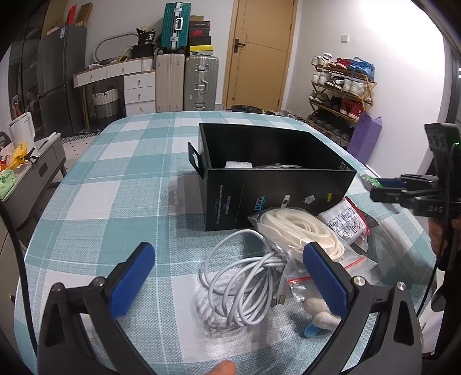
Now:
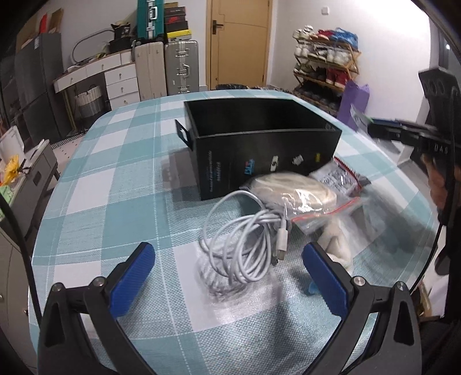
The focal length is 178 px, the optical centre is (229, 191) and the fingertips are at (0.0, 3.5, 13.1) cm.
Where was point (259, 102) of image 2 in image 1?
[276, 133]
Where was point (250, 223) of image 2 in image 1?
[256, 267]
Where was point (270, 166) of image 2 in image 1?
[281, 204]
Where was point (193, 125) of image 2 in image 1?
[206, 152]
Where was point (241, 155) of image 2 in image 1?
[253, 191]
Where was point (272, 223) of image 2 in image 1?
[276, 266]
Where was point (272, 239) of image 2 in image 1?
[274, 282]
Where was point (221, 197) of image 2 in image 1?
[227, 231]
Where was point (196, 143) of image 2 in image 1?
[208, 174]
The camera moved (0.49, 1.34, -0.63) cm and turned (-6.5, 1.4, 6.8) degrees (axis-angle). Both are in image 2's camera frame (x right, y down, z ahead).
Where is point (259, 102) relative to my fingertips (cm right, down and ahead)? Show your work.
In image 1: (276, 133)
Lens distortion: too large to triangulate
Estimated depth ~ 24.2 cm
Right of the camera ~ 4.6 cm
Down from the camera ~ -13.5 cm
From the fingertips = (right, down, depth) - fingertips = (4.6, -13.5, 24.2) - (0.0, 3.5, 13.1) = (4.6, -17.0, 11.1) cm
Between the fingers? no
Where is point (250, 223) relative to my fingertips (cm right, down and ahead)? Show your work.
In image 1: (256, 267)
Lens distortion: too large to triangulate
Estimated depth ~ 11.7 cm
Right of the camera = (x - centre x) * depth / focal length = (250 - 229) * 11.7 / 178 = 1.4 cm
Down from the camera = (y - centre y) * depth / focal length = (223 - 191) * 11.7 / 178 = 2.1 cm
From the fingertips = (right, down, depth) - fingertips = (1.4, 2.1, 11.7) - (0.0, 3.5, 13.1) = (1.4, -1.4, -1.4) cm
Between the fingers? maybe
